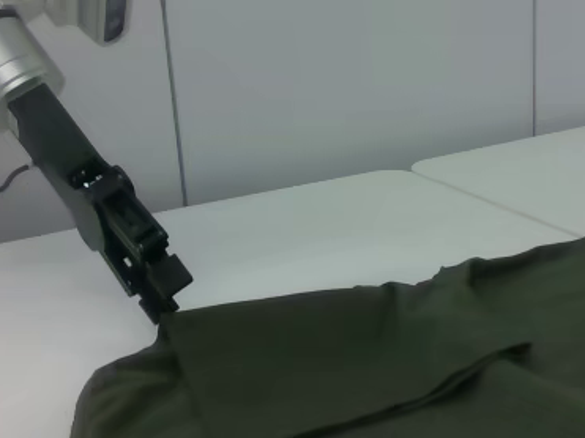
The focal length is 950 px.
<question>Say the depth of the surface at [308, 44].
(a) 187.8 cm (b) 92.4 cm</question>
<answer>b</answer>
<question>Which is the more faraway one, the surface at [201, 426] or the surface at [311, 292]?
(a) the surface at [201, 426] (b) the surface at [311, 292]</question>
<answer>b</answer>
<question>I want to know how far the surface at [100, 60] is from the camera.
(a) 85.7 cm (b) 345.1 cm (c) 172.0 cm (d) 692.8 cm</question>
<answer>a</answer>
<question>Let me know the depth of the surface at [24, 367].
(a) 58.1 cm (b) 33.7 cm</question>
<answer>a</answer>
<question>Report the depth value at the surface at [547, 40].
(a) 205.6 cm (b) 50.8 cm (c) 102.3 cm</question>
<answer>c</answer>
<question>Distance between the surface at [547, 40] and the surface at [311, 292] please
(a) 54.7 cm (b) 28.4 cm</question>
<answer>a</answer>
